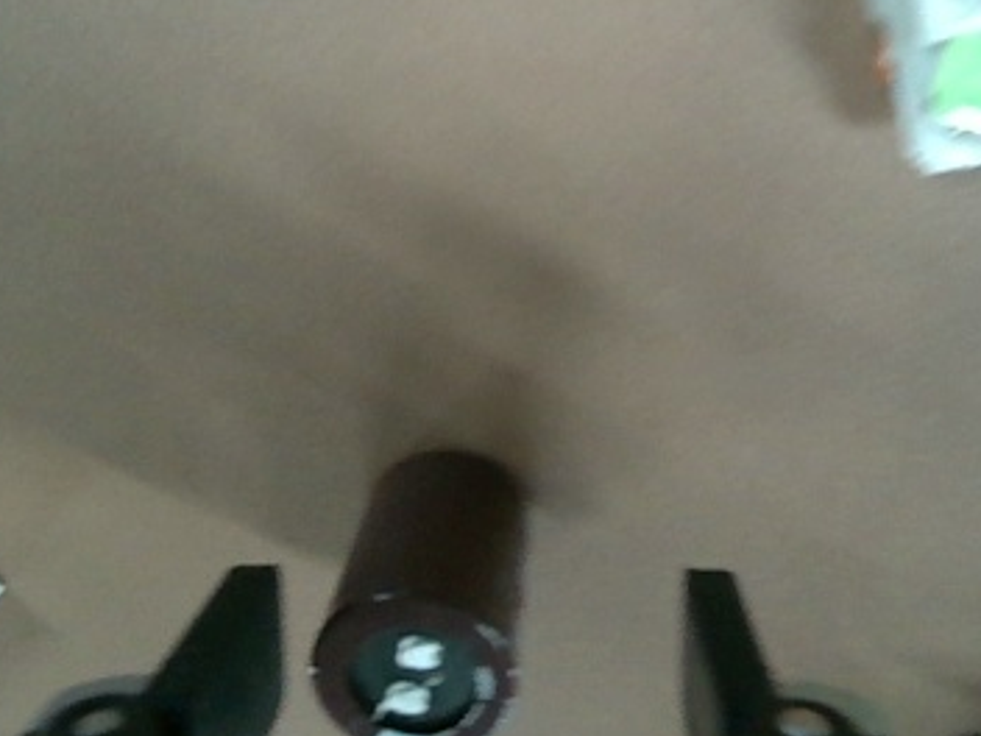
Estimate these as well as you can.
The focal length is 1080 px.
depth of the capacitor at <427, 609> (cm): 15
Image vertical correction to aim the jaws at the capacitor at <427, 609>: up
